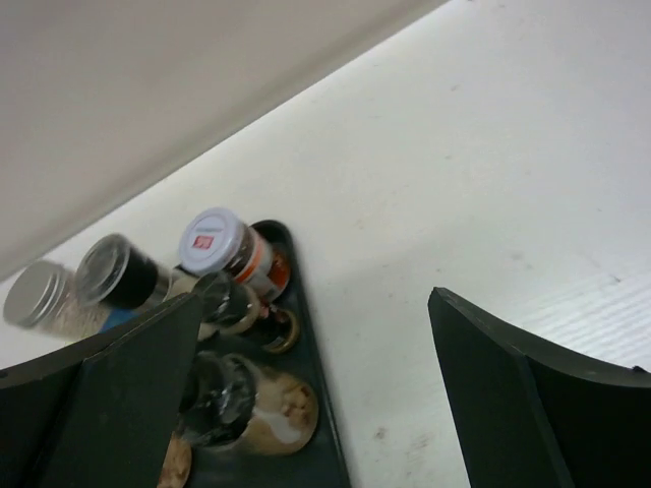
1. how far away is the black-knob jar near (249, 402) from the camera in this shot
24.9cm
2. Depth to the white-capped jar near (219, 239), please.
33.2cm
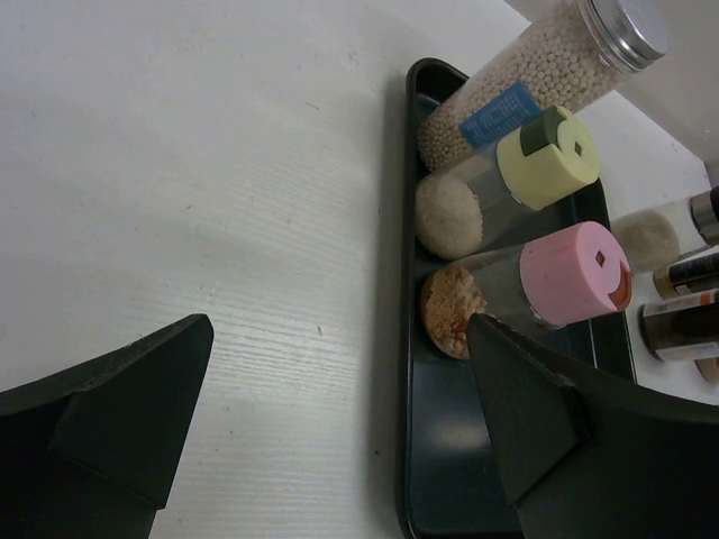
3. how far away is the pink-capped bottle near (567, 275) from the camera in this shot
20.6cm
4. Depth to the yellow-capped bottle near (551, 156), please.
22.1cm
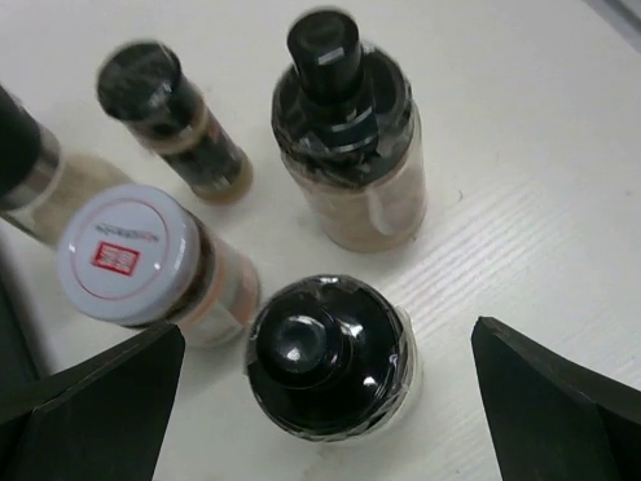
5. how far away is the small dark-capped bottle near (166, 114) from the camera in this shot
23.3cm
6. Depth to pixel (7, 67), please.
39.9cm
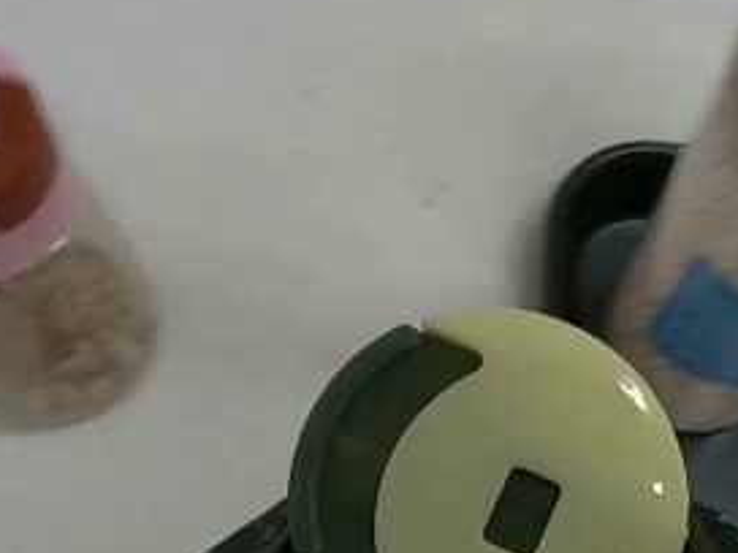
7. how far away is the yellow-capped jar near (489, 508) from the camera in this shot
12.1cm
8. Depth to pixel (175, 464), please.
32.1cm
